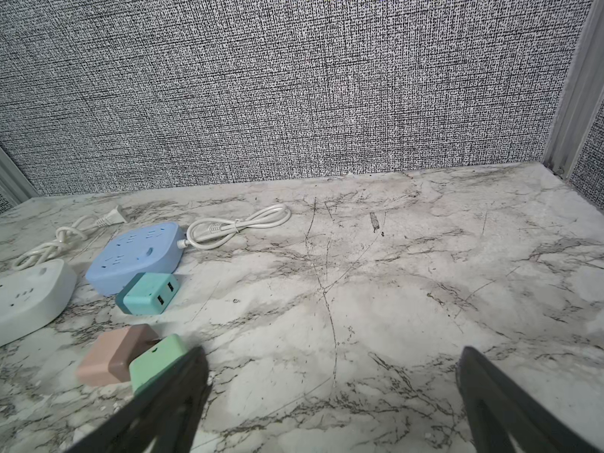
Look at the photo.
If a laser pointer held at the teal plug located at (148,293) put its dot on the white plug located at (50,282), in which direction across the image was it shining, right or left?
Left.

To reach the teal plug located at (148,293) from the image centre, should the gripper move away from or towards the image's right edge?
Away from.

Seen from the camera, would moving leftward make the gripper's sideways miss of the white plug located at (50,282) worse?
No.

